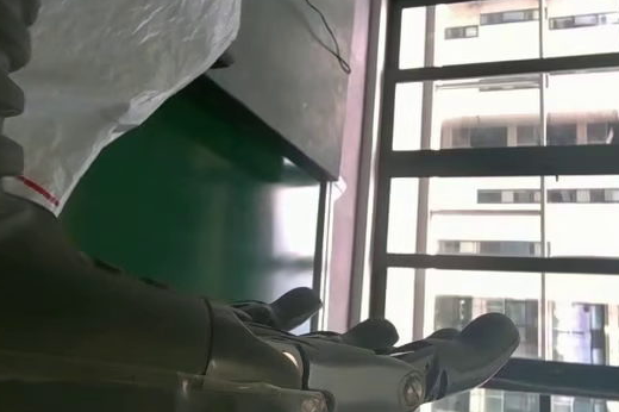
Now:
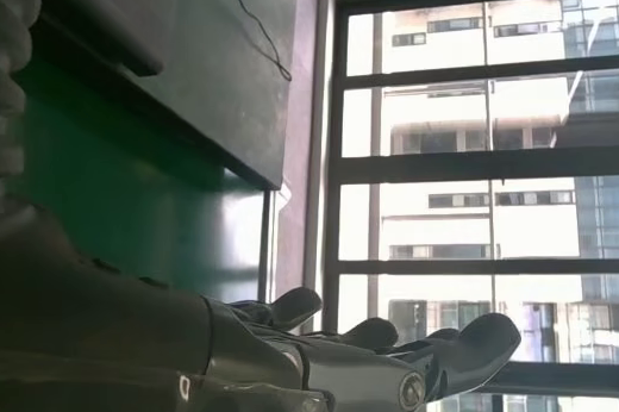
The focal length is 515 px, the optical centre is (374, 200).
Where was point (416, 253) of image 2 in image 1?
[463, 248]
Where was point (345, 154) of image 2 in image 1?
[395, 147]
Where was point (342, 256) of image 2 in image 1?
[390, 249]
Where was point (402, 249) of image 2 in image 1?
[450, 244]
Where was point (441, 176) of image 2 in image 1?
[491, 171]
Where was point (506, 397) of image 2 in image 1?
[553, 398]
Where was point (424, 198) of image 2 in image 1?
[473, 193]
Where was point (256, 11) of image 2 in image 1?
[317, 4]
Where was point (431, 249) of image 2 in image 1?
[479, 245]
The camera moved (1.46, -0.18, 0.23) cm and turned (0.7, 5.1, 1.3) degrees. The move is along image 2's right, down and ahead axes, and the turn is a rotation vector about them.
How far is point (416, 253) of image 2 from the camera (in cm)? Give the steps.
In image 1: (463, 248)
Lens distortion: small
With the camera's turn undone = (463, 248) rotated by (-0.7, -5.1, -1.3) degrees = (418, 252)
Shift in x = 418 − 416 = 2 px, too small to triangulate
Estimated depth ≈ 270.6 cm
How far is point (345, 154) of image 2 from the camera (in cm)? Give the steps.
In image 1: (395, 147)
Lens distortion: small
With the camera's turn undone = (395, 147) rotated by (-0.7, -5.1, -1.3) degrees = (348, 153)
Shift in x = 348 − 345 = 3 px, too small to triangulate
Estimated depth ≈ 292.3 cm
